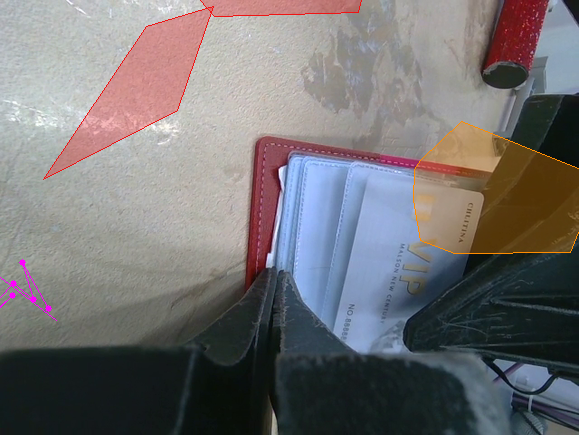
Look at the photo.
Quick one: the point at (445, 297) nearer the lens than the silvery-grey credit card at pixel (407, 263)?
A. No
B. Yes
B
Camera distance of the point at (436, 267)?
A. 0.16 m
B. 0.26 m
A
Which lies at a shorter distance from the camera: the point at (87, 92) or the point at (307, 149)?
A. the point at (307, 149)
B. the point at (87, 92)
B
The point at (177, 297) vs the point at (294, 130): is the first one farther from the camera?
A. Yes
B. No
B
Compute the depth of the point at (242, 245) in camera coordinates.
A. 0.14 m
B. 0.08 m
A
